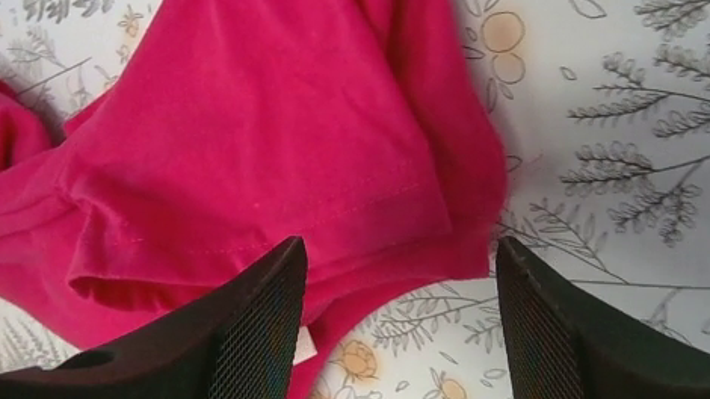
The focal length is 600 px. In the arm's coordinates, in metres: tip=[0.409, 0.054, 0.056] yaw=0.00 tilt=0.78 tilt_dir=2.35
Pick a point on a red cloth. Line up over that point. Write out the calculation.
Red cloth: at (292, 97)
Going straight down, the gripper lands at: (448, 218)
Error right in the picture: about -0.059 m
Error up in the picture: about 0.027 m
Picture right, in the arm's axes = (cos(yaw), sin(yaw)) = (cos(0.00), sin(0.00)) = (1.000, 0.000)
Picture up, in the arm's axes = (-sin(yaw), cos(yaw)) = (0.000, 1.000)
Move = error right * picture right + error up * picture up = -0.059 * (1.000, 0.000) + 0.027 * (0.000, 1.000) = (-0.059, 0.027) m
Goal = tip + move = (0.409, 0.054) + (-0.059, 0.027) = (0.350, 0.081) m
Distance to move = sqrt((-0.059)^2 + 0.027^2) = 0.065 m
Lined up to begin with (within 0.02 m)? 0.065 >= 0.02, so no
